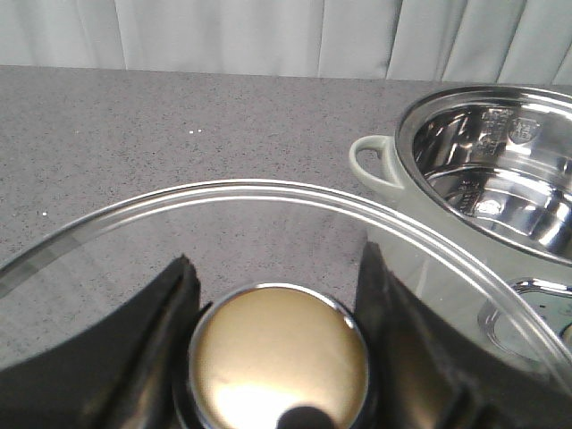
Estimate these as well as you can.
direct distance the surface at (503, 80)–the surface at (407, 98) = 7.6 inches
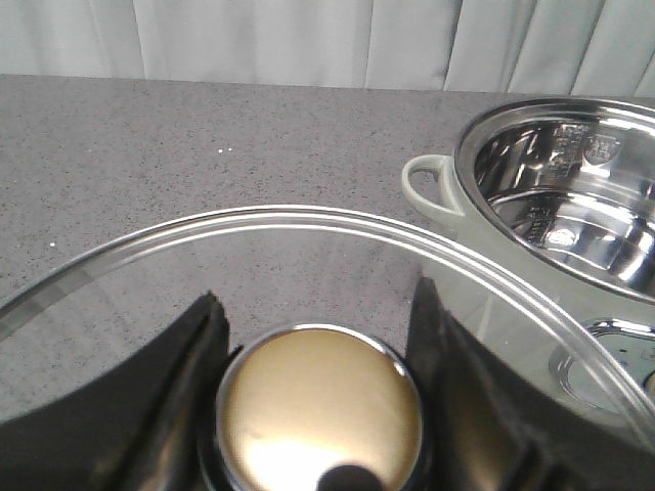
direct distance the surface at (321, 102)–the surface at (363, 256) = 12.6 inches
